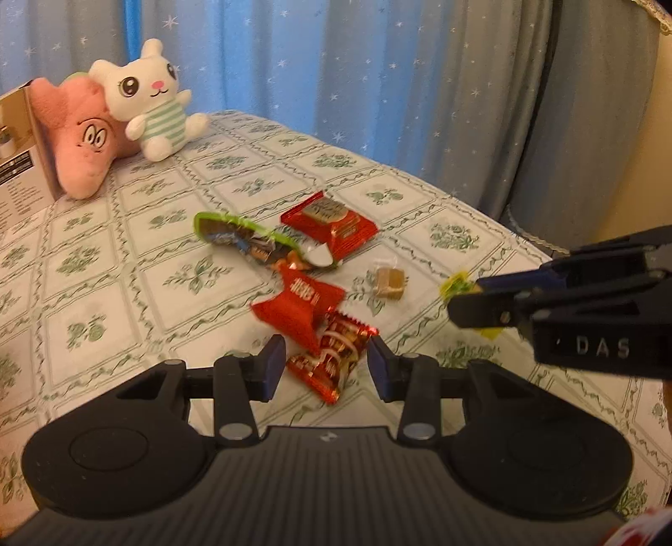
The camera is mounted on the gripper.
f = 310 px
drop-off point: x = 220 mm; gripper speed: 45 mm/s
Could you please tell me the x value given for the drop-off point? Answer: 220 mm
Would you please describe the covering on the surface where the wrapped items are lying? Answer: They are lying on a pale tablecloth with a green leafy pattern.
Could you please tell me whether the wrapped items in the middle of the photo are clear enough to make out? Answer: Yes, they are reasonably clear, though the image is a little soft.
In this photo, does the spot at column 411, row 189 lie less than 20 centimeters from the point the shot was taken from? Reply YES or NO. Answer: NO.
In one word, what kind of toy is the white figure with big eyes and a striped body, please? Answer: Plush
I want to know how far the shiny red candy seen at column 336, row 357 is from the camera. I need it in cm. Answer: Roughly 16.6 centimeters.
